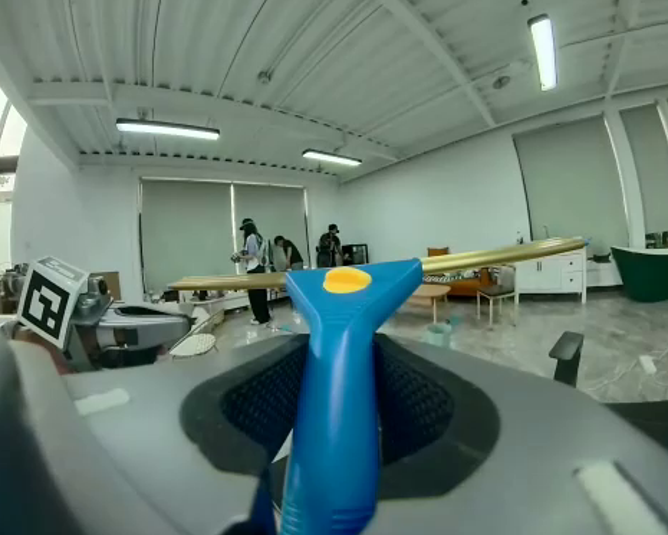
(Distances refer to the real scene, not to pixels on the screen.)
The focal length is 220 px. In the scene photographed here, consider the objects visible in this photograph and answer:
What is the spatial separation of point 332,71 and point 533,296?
12.989 ft

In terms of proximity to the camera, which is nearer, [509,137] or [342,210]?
[509,137]

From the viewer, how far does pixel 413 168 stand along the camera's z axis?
3.919 meters

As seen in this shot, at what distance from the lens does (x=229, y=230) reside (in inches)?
161.19

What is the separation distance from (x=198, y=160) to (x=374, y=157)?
11.733 feet

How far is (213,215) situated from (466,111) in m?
4.788

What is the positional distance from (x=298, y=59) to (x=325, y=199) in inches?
148.60

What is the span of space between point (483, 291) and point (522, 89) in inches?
106.99

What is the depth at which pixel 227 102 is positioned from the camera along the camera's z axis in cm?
191.0

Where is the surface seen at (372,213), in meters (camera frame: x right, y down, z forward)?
(0.901, -1.240, 4.860)

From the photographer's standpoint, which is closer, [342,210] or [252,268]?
[252,268]

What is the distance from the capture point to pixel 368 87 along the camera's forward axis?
1934 mm

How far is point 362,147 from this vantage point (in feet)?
10.763

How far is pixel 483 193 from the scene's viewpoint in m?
3.027

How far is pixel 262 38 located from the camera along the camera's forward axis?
1146 millimetres

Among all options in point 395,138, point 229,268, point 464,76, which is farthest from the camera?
point 229,268

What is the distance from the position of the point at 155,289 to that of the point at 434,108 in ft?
17.833

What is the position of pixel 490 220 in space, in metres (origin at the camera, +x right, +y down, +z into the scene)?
(2.582, -0.695, 3.031)

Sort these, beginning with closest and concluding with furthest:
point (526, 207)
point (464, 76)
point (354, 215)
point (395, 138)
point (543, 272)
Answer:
point (464, 76)
point (543, 272)
point (526, 207)
point (395, 138)
point (354, 215)

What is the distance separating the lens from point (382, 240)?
4768 millimetres

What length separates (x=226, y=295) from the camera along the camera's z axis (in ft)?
12.480

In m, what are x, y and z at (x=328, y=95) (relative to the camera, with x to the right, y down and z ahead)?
(-0.086, -1.994, 2.063)

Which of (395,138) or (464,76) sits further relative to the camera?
(395,138)
